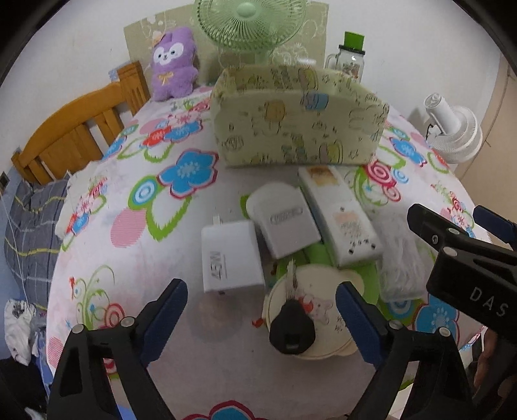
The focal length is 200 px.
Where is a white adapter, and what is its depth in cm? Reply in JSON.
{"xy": [230, 256], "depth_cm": 14.8}
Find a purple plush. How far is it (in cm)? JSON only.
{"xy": [174, 75], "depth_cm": 36.1}
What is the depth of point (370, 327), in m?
0.067
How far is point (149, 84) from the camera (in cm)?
43.2
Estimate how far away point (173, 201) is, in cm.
21.3
